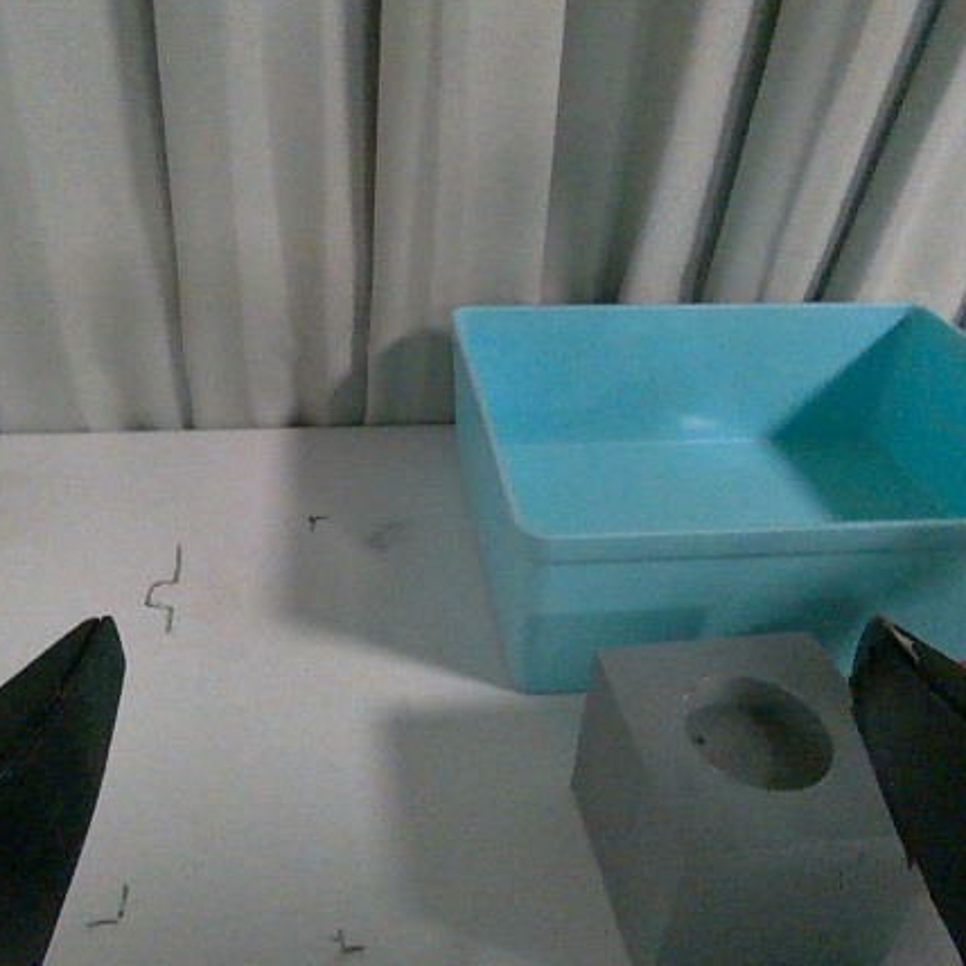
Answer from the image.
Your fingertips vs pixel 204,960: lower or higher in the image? Higher
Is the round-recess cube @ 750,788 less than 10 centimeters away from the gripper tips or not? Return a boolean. False
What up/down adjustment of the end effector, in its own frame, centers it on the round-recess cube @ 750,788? Down: 17.1 centimeters
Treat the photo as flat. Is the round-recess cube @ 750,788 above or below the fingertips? Below
